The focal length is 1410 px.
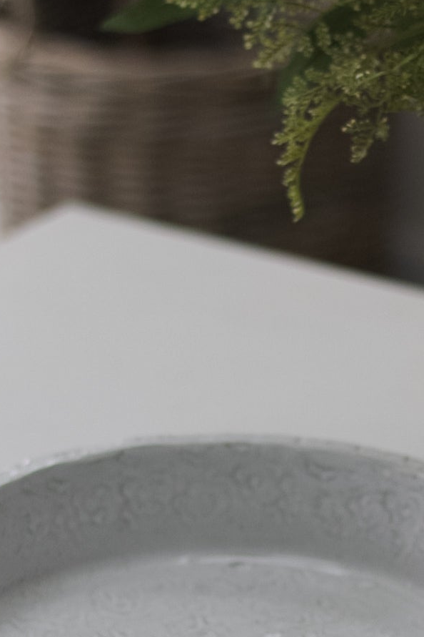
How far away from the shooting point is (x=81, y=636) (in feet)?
2.04

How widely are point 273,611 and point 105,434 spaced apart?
27 cm

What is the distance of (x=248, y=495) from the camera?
0.69 m

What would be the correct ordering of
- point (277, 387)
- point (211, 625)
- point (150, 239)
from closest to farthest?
point (211, 625) → point (277, 387) → point (150, 239)

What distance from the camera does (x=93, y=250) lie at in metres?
1.20

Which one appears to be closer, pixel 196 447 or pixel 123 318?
pixel 196 447

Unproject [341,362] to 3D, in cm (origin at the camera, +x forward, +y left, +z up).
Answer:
(99, -9, -3)

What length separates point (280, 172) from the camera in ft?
7.51

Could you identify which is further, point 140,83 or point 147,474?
point 140,83

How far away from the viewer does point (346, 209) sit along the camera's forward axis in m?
2.42

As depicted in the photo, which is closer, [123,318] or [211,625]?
[211,625]

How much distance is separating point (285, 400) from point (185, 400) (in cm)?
7

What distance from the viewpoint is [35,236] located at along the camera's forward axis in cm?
122

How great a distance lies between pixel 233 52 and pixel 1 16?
0.42 metres

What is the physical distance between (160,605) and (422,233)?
7.11ft

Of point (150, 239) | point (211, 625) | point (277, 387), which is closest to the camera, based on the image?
point (211, 625)

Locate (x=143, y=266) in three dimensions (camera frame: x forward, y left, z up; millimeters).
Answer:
(1170, 57, 43)

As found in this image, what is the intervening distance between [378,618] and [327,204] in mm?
1777

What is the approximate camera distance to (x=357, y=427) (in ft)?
2.95

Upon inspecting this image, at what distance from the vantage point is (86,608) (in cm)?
64

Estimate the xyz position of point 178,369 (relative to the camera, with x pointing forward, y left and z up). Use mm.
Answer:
(985, 23, -36)

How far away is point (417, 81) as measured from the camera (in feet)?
1.95
